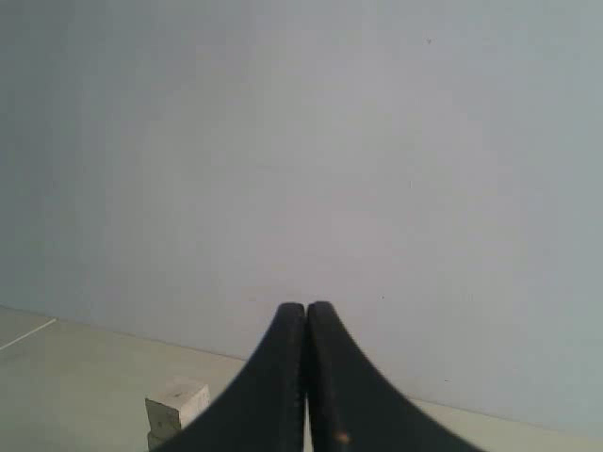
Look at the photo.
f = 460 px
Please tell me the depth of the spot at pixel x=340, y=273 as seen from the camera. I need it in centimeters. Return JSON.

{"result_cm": 70.3}

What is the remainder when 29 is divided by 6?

The remainder is 5.

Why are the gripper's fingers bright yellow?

They aren't yellow; the gripper's fingers are black.

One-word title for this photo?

Gripper

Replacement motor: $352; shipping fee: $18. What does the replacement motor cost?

The replacement motor costs $352.

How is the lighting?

The lighting is dim and fairly even.

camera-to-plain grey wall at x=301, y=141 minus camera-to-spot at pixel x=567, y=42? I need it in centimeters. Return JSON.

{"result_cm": 14.8}

